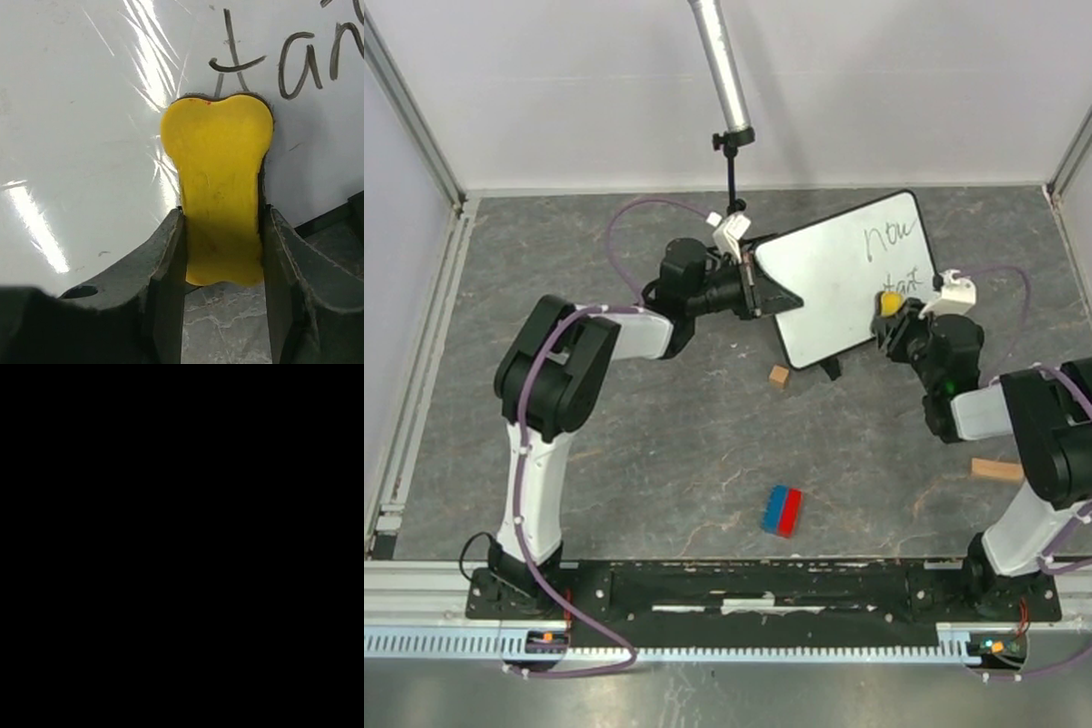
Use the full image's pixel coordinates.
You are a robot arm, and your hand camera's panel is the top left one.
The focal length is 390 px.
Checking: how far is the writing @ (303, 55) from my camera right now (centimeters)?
Approximately 14.4cm.
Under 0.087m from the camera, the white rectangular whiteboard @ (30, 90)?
Nope.
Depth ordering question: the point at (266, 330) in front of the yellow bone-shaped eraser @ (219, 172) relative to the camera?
Nope.
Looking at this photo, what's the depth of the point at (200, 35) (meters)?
Approximately 0.152m.
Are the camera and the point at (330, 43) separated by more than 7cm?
Yep.
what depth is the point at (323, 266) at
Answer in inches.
Approximately 3.4in.
